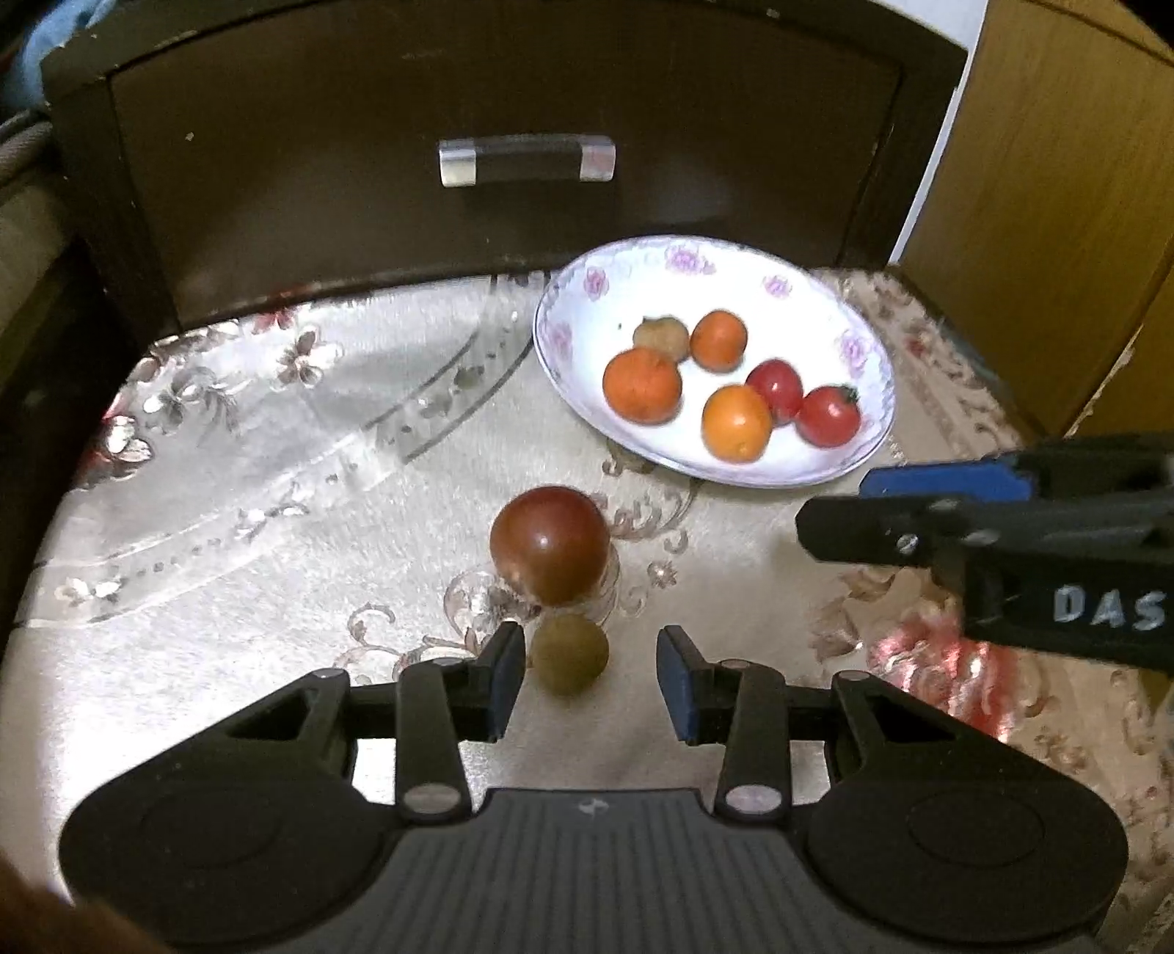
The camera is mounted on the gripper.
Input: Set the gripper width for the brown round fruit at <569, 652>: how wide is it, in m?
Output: 0.028
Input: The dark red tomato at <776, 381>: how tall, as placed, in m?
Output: 0.038
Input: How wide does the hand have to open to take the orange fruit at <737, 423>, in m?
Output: 0.031
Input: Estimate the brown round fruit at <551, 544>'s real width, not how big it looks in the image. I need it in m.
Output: 0.041
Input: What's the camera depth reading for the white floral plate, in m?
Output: 0.278
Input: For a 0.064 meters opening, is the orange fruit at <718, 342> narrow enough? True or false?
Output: true
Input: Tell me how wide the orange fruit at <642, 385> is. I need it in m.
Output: 0.034
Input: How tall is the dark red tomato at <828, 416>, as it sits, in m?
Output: 0.048
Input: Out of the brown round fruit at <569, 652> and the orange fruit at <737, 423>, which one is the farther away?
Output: orange fruit
